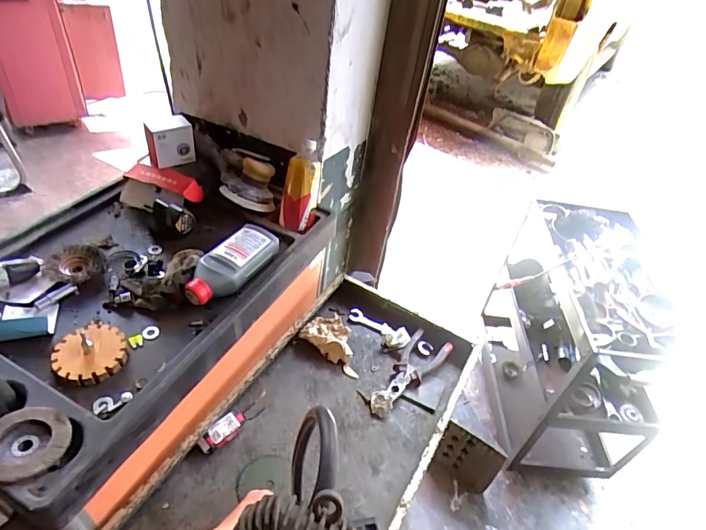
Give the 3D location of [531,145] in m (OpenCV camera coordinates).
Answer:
(0.834, -0.560, 2.128)

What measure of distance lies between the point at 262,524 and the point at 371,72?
633 millimetres

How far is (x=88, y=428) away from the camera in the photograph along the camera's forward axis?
0.546m

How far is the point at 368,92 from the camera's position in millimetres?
723

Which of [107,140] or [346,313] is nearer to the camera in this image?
[346,313]

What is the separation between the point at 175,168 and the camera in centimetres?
83.8

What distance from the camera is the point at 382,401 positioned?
790mm

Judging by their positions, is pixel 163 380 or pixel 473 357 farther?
pixel 473 357

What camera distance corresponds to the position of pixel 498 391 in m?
1.487

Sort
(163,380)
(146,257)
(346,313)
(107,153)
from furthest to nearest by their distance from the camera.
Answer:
(107,153)
(346,313)
(146,257)
(163,380)

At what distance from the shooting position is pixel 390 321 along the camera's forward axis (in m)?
0.920

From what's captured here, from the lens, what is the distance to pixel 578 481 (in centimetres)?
134.2

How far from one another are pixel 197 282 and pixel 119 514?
0.321 meters

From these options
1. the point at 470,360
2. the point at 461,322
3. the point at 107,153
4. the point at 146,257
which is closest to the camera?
the point at 146,257

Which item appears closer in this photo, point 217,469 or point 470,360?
point 217,469

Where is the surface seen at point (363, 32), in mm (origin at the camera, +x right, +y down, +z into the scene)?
(13, -307, 603)

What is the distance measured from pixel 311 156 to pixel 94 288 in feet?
1.313

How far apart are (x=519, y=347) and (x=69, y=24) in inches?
99.65

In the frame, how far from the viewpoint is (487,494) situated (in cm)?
130.3

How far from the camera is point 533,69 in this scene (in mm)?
1788

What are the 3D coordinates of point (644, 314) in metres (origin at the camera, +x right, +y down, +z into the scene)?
(0.673, 0.115, 1.050)

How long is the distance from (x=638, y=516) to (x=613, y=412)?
387 millimetres

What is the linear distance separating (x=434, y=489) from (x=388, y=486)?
27.81 inches
